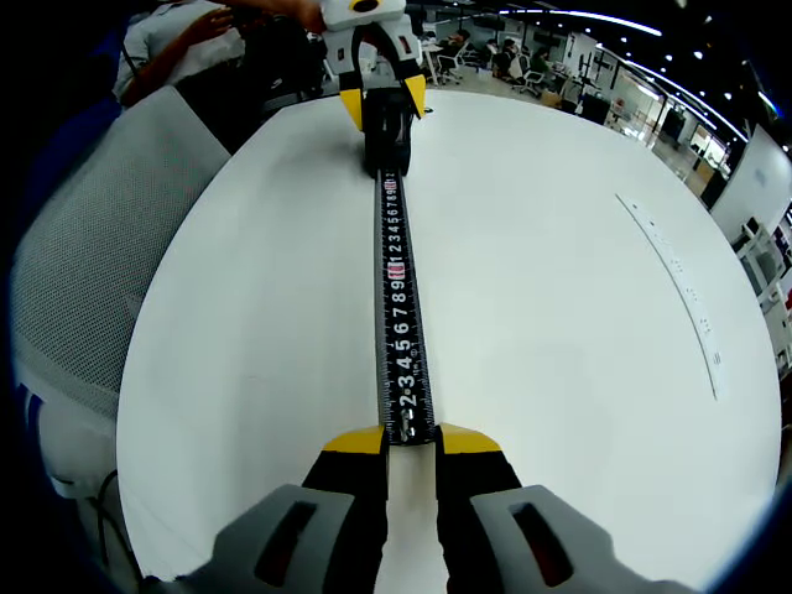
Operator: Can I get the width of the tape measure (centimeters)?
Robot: 2.4
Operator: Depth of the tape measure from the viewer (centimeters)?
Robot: 12.8
